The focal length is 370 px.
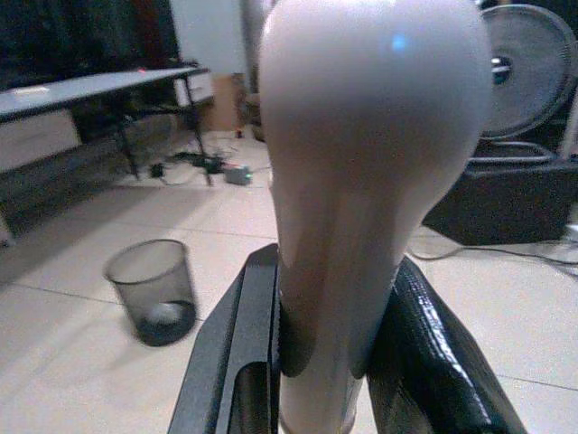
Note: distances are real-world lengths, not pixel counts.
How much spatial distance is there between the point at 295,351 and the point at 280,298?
0.037 ft

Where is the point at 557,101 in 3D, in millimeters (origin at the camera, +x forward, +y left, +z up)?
(1176, -853, 377)

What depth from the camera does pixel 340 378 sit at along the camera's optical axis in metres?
0.075

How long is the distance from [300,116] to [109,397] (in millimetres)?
1108

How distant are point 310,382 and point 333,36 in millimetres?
65

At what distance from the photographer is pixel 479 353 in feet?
0.200

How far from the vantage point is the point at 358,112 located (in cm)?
5.5

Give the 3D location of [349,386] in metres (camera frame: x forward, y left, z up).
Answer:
(0.080, -0.012, -0.037)

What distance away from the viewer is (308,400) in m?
0.082

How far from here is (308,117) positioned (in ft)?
0.189

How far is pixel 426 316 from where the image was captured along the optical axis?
0.211ft

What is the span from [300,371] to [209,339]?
22 millimetres

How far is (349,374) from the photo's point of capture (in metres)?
0.075

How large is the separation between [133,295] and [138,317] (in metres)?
0.097

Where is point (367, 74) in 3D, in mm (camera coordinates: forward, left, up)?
(53, -11, 21)

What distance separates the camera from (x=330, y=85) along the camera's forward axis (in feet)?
0.178

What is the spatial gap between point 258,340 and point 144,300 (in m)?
1.049

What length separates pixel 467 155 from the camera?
0.219ft
